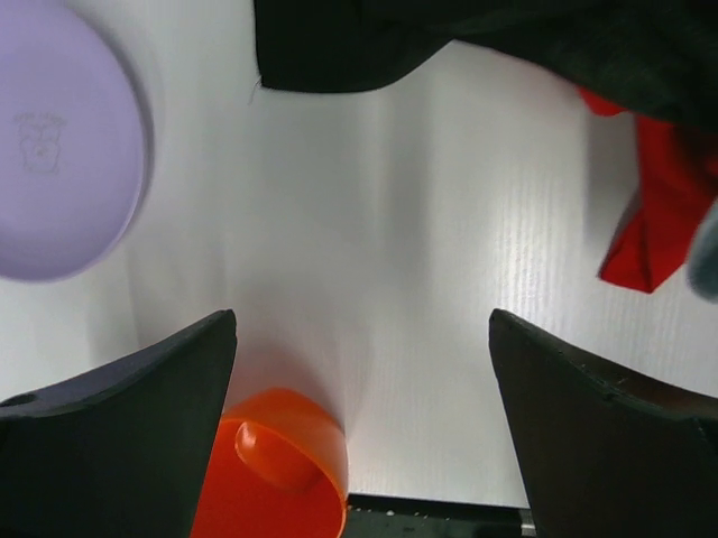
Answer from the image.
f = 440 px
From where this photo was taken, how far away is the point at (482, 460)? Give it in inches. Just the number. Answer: 12.8
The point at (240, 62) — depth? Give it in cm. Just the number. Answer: 29.8
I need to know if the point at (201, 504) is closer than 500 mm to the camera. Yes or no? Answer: Yes.
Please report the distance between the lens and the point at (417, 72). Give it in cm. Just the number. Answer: 28.3
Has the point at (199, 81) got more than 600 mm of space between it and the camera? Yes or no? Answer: No.
